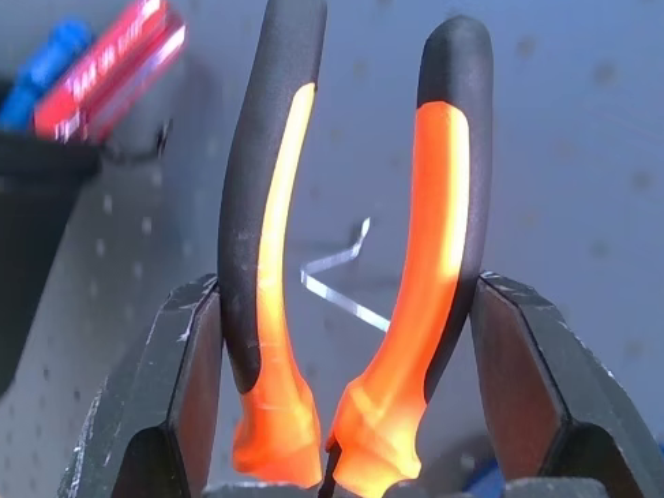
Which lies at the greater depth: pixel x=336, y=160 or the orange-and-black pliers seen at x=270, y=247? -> pixel x=336, y=160
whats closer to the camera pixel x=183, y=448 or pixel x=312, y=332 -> pixel x=183, y=448
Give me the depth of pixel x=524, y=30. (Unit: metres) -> about 0.172 metres
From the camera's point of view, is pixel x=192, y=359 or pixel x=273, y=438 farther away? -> pixel x=273, y=438
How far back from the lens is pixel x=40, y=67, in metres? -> about 0.194 metres
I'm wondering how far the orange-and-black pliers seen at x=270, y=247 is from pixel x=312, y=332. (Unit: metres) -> about 0.118 metres
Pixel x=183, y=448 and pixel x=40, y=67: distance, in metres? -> about 0.170 metres
